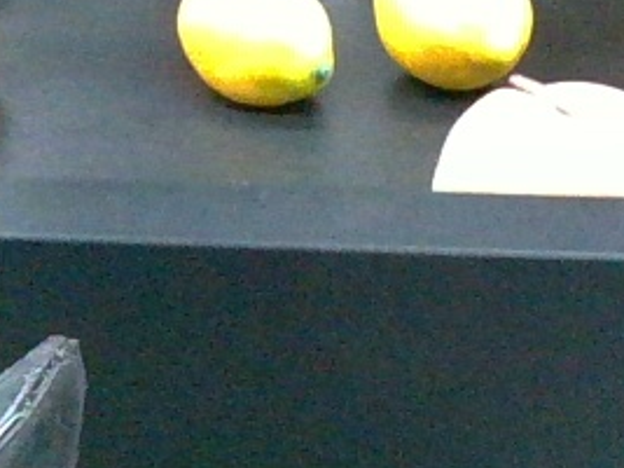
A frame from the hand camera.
distance from camera to pixel column 248, row 99 - 396mm
pixel column 50, row 80 to pixel column 29, row 1 dist - 117mm
nearest pick (pixel column 29, row 1, pixel column 50, row 80) - pixel column 50, row 80
sensor-to-pixel column 489, row 52 distance - 380mm
